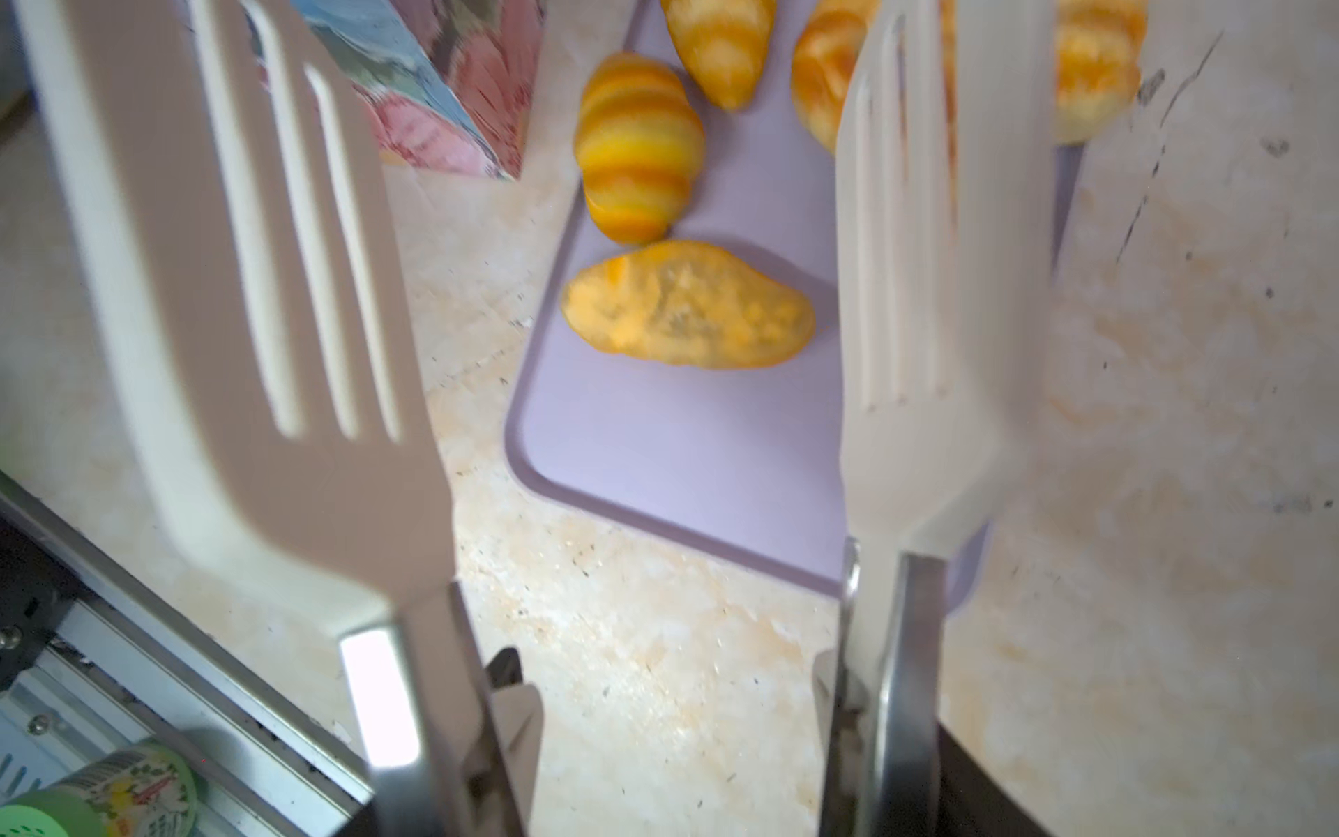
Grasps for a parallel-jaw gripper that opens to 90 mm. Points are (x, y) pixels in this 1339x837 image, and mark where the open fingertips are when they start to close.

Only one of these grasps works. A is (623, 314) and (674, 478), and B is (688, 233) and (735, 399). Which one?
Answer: B

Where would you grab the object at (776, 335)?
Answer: [[672, 395], [699, 234]]

